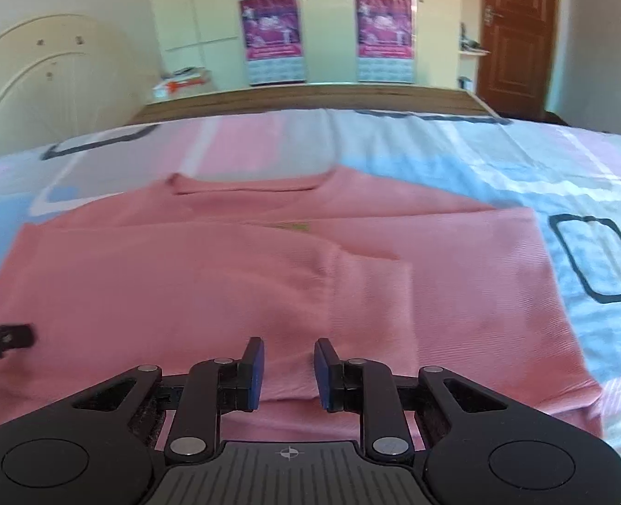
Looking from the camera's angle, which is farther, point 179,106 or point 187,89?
point 187,89

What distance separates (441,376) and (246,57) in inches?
97.96

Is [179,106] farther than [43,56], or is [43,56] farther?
[179,106]

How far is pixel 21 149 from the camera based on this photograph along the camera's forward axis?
0.903m

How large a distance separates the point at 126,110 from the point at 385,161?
1855 mm

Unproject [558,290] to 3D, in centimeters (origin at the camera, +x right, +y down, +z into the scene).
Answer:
(18.8, 2.7, 20.8)

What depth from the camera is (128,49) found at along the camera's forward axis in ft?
5.131

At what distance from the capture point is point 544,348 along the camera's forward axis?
0.177 metres

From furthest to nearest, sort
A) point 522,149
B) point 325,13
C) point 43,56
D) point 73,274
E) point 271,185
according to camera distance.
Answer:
point 325,13 > point 43,56 > point 522,149 > point 271,185 > point 73,274

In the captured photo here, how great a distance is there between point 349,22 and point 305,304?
92.37 inches

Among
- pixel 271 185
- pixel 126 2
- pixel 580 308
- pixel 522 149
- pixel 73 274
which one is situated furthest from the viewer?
pixel 126 2

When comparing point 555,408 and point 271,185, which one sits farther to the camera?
point 271,185

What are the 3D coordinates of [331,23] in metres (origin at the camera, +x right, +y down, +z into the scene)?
(0.164, -1.536, 1.933)

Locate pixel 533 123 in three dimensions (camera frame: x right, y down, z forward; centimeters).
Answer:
(37.0, -21.2, 44.8)

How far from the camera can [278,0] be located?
182.2cm

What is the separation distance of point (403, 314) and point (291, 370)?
75 mm

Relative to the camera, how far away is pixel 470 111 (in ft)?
4.807

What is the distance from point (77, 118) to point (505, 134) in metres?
1.623

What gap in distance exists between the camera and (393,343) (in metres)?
0.183

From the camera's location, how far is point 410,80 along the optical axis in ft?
7.171

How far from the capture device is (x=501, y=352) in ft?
0.590

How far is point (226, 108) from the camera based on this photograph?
1.633 metres
